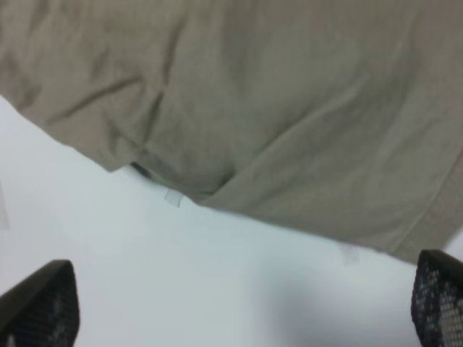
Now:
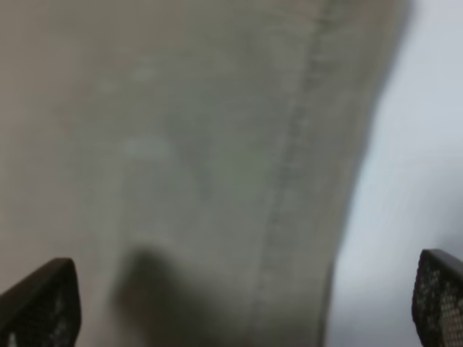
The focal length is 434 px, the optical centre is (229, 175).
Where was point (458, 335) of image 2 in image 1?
on the gripper
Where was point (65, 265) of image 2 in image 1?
on the gripper
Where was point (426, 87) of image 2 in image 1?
out of view
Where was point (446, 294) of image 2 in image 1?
on the gripper
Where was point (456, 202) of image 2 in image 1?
out of view
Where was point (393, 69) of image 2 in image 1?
out of view
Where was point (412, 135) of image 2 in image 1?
out of view
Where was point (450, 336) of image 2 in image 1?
on the gripper
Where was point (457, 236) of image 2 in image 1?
out of view
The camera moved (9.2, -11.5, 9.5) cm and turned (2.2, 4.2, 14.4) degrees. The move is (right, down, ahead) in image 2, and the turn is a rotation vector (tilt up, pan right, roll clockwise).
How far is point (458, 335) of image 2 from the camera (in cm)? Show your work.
In image 1: it moves with the camera, so can't triangulate
Estimated depth ≈ 10.1 cm
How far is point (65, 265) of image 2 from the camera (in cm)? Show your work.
In image 1: it moves with the camera, so can't triangulate
Estimated depth ≈ 11.1 cm
